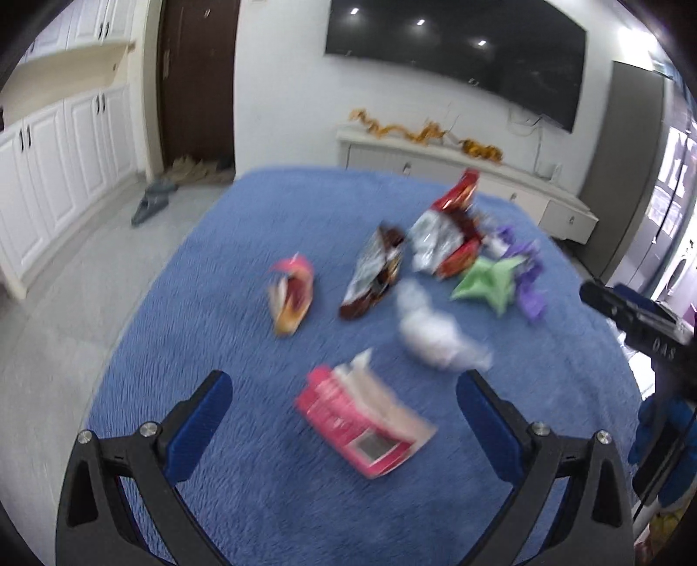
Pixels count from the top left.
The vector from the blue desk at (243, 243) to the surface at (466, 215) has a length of 10.1 inches.
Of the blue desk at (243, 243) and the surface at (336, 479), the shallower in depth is the surface at (336, 479).
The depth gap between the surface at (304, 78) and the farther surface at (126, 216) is 8.7 inches.
